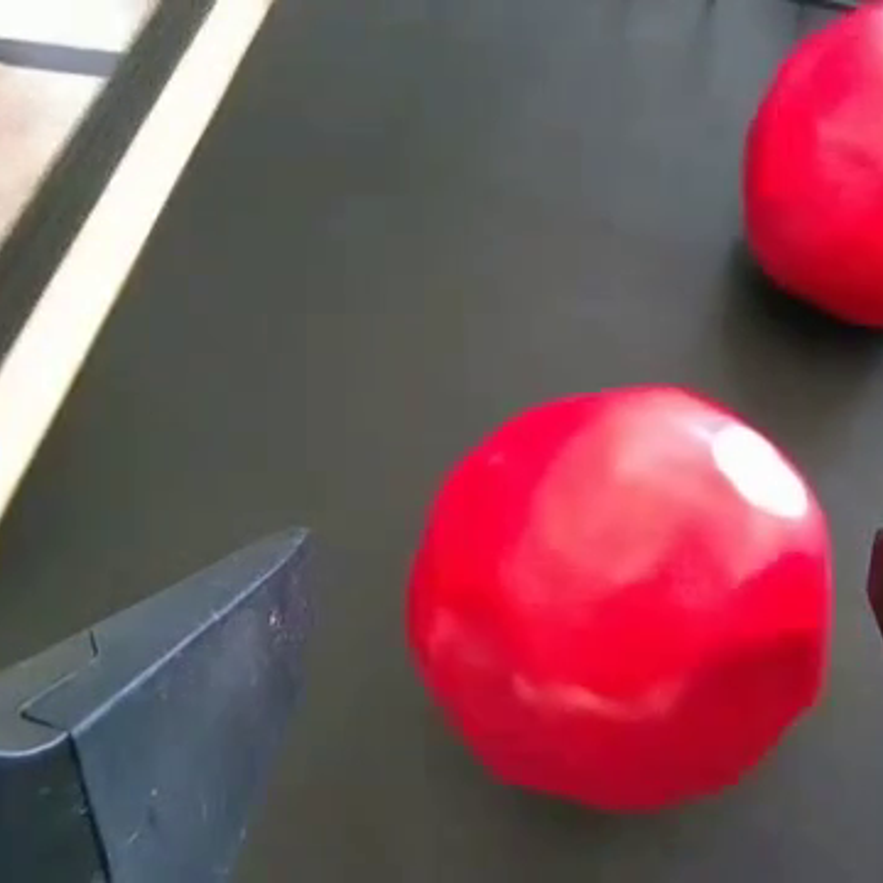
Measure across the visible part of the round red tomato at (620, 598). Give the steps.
Real size ≈ 5.9 cm
Edges: (620, 391), (620, 808)
Apparent size = 808 − 391 = 417 px
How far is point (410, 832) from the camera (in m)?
0.148
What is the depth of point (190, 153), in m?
0.235
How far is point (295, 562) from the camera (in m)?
0.097
